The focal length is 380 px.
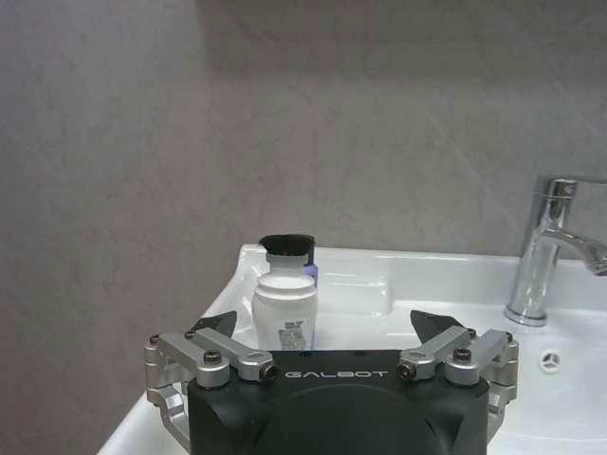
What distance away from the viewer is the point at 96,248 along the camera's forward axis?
56.0 centimetres

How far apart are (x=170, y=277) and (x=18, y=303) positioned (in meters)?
0.26

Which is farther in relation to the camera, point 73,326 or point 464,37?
point 73,326

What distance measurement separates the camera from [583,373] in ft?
1.41

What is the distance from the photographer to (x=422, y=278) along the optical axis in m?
0.52

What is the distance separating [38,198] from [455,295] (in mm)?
621

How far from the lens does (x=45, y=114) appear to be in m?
0.52

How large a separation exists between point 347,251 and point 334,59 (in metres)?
0.26

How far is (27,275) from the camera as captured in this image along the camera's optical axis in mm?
572

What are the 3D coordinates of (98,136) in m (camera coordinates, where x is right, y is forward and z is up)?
(-0.298, 0.526, 0.137)

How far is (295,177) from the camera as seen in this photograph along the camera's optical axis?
1.728 ft

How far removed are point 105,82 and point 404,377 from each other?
561 mm

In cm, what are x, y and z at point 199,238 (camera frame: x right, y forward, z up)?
(-15.8, 55.0, -0.9)

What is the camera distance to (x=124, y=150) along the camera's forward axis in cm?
52.9

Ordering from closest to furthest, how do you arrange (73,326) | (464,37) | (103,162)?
(464,37)
(103,162)
(73,326)

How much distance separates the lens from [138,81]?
510 mm

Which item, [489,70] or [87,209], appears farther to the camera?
[87,209]

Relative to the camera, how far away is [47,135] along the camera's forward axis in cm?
52.7

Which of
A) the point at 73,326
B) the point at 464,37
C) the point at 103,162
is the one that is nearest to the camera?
the point at 464,37

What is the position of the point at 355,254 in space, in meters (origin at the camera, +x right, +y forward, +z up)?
(0.069, 0.523, -0.031)

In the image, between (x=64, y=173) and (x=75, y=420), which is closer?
(x=64, y=173)

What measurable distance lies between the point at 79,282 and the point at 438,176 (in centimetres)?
56.3

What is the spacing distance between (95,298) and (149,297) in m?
0.09
